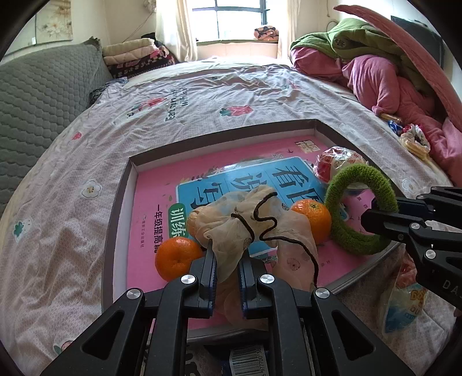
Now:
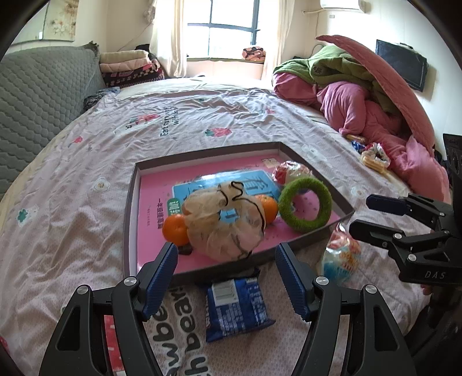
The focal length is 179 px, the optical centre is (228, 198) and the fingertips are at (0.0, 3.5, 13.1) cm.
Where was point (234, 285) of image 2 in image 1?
[264, 357]
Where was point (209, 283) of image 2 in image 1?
[226, 350]
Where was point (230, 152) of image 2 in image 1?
[254, 134]
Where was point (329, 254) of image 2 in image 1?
[398, 294]
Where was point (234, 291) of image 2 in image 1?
[264, 367]
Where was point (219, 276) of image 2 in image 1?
[241, 341]
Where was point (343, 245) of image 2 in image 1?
[415, 280]
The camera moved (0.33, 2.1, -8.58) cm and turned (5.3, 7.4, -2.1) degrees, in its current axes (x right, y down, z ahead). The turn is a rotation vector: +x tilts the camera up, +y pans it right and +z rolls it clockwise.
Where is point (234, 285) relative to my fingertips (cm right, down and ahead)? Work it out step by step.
In image 1: (264, 357)
Lens distortion: too large to triangulate
Estimated depth ≈ 15.2 cm
Right of the camera ≈ 0.6 cm
Down from the camera ≈ 8.1 cm
From the fingertips = (right, down, depth) - fingertips = (0.6, 8.1, 15.2) - (0.0, 3.5, 13.1) = (0.6, 4.6, 2.1) cm
Between the fingers? no
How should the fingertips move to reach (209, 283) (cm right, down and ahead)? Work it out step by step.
In image 1: (226, 350)
Lens distortion: too large to triangulate
Estimated depth ≈ 15.7 cm
Right of the camera ≈ -1.8 cm
Down from the camera ≈ 8.1 cm
From the fingertips = (right, down, depth) - fingertips = (-1.8, 8.1, 15.7) - (0.0, 3.5, 13.1) = (-1.8, 4.6, 2.6) cm
Between the fingers? no
